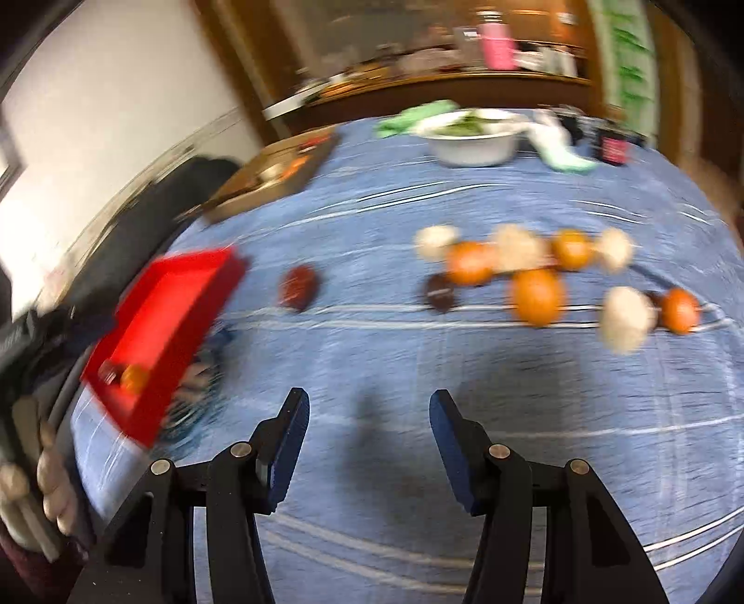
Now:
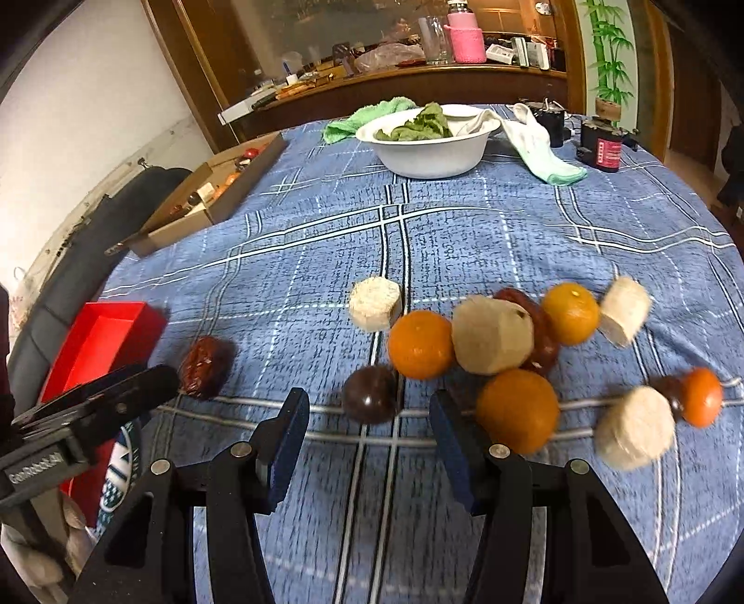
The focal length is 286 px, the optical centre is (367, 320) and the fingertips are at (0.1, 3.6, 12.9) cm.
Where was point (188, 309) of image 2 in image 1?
[270, 257]
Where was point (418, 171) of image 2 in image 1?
[460, 161]
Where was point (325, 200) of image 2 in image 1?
[386, 179]
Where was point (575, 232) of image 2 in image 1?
[583, 206]
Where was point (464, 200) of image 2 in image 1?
[498, 182]
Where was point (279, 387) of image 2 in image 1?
[364, 298]
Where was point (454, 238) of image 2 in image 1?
[491, 205]
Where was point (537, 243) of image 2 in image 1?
[554, 211]
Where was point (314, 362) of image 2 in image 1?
[391, 281]
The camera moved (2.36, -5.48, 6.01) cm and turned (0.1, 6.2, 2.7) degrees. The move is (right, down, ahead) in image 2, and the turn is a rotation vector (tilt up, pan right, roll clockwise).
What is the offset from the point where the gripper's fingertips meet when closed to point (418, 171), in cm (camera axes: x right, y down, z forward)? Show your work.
Same point in image 1: (460, 161)
Lens distortion: too large to triangulate
Depth ≈ 24.2 cm
Right of the camera ≈ 4.8 cm
Down from the camera ≈ -14.1 cm
Offset = (right, down, depth) − fingertips = (4.8, -14.1, 24.2) − (0.1, 3.6, 12.9) = (4.7, -17.7, 11.3) cm
Between the fingers? no
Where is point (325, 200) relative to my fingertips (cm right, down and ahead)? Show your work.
Same point in image 1: (386, 179)
Lens distortion: too large to triangulate
Depth ≈ 27.3 cm
Right of the camera ≈ -4.4 cm
Down from the camera ≈ -12.4 cm
Offset = (right, down, depth) − fingertips = (-4.4, -12.4, 27.3) − (0.1, 3.6, 12.9) = (-4.5, -16.0, 14.4) cm
Between the fingers? no
